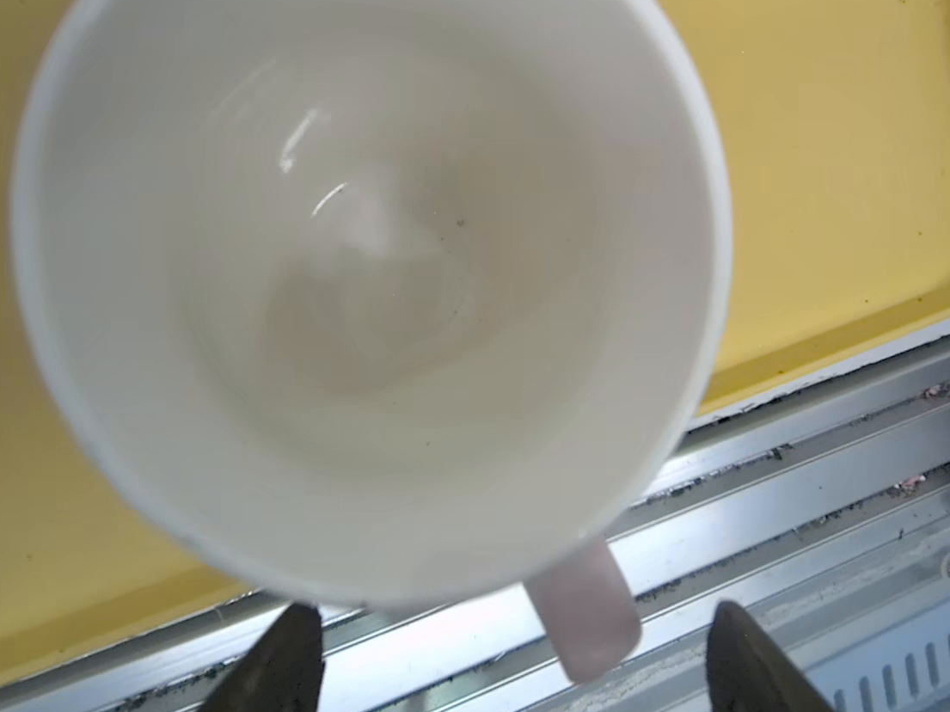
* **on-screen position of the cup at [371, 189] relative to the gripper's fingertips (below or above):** above
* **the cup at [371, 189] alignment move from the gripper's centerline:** 3.4 cm to the left, then 4.8 cm up
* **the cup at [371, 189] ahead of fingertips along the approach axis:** 8.2 cm
